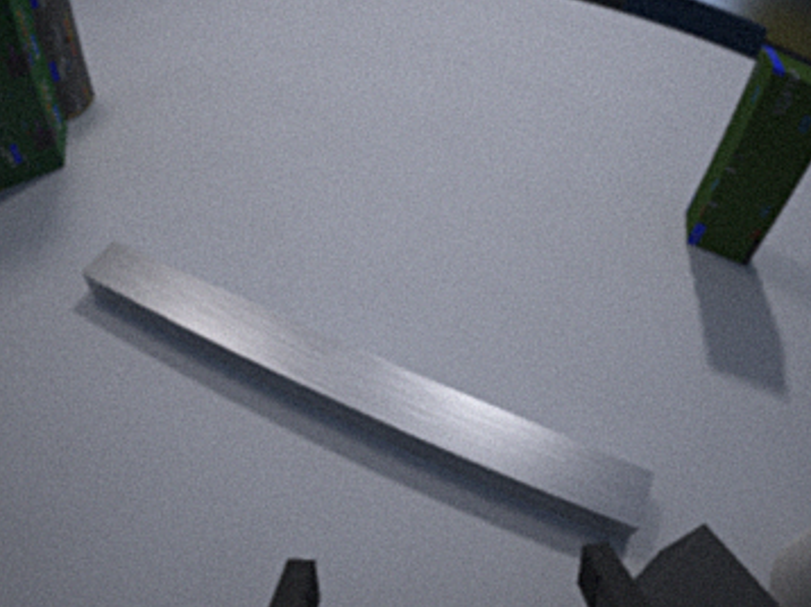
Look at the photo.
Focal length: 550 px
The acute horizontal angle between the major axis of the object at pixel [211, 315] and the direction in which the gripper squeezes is 27 deg.
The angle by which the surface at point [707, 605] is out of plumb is 90 deg.
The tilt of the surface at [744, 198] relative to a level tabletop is 90 deg.
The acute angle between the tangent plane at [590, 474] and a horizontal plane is 0 deg.
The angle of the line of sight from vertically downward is 40 deg.
